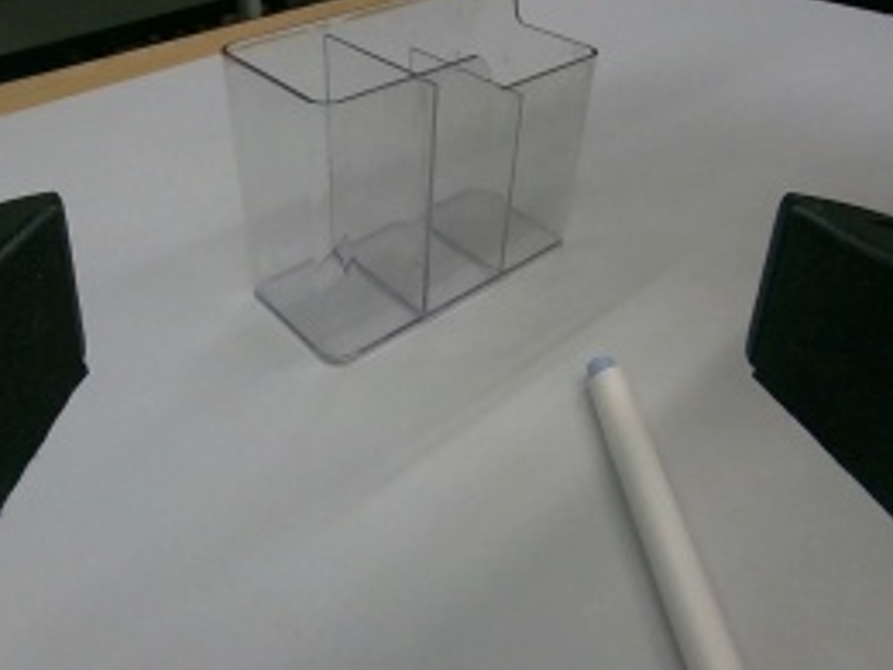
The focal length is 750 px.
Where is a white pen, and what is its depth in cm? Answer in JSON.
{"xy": [654, 517], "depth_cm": 20.5}
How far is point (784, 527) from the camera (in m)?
0.21
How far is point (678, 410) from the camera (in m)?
0.25
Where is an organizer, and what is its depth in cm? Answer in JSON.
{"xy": [413, 173], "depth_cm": 24.5}
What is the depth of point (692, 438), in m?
0.24
